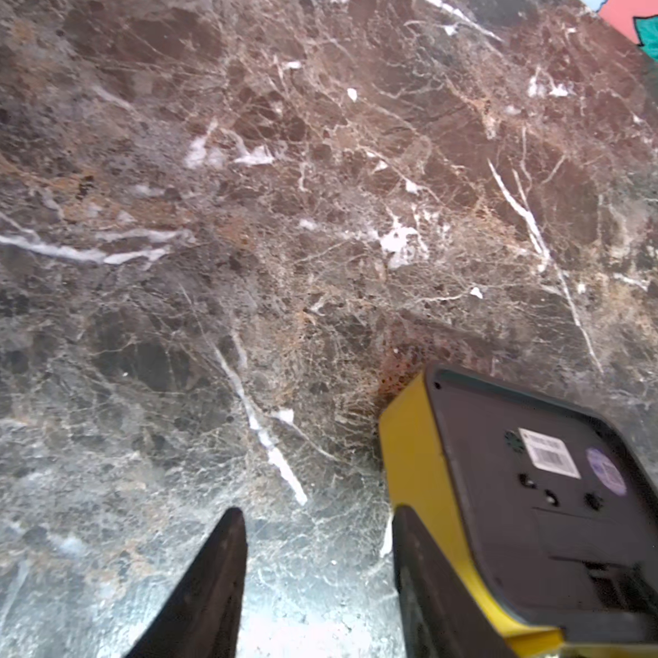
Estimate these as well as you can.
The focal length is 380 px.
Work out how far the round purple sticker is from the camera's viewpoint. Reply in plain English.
The estimated depth of the round purple sticker from the camera is 20.0cm.
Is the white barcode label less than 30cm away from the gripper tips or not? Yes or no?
Yes.
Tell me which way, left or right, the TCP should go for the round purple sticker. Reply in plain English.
To bring the tool in line with the round purple sticker, nudge it right.
